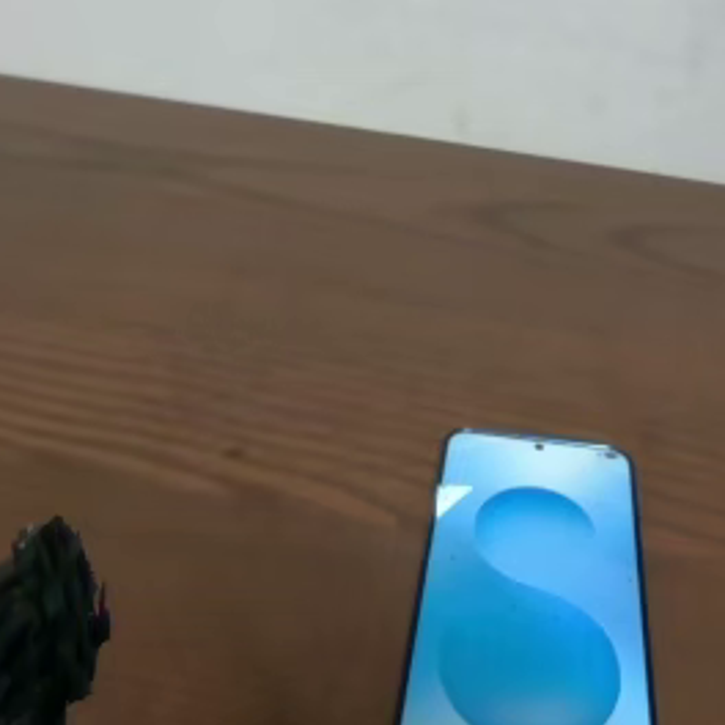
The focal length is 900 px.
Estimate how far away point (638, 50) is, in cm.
57.9
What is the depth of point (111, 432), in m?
0.345
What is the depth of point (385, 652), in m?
0.277
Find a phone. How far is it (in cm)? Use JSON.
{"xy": [523, 698], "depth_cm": 25.9}
